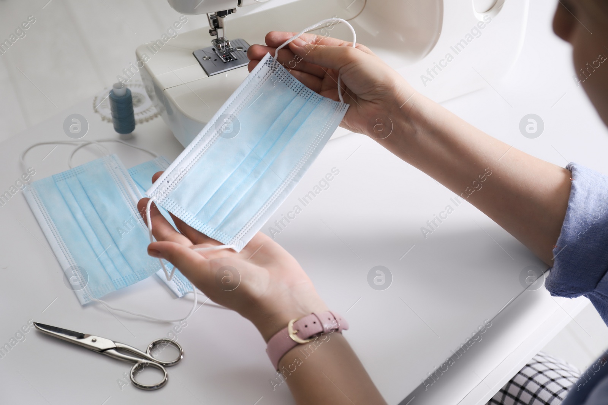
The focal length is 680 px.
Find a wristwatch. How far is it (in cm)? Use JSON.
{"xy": [303, 333], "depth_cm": 59.2}
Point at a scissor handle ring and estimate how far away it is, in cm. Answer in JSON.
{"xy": [140, 367], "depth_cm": 60.6}
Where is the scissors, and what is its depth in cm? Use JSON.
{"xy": [116, 355], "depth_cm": 60.1}
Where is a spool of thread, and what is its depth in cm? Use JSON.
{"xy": [122, 110], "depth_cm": 77.0}
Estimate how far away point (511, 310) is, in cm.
65.4
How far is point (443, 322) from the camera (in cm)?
64.4
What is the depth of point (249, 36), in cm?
82.8
